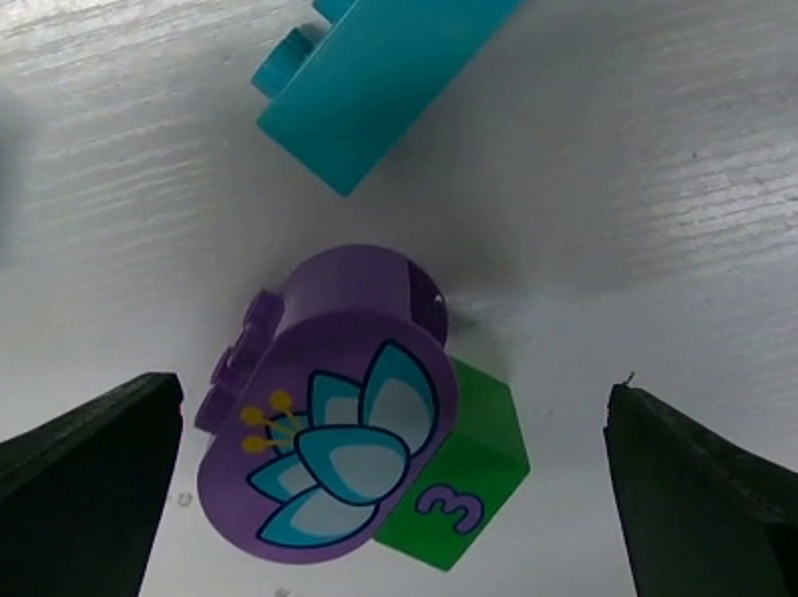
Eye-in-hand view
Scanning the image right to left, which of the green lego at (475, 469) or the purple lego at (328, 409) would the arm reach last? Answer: the purple lego
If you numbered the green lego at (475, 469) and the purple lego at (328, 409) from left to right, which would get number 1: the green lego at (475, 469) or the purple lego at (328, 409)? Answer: the purple lego
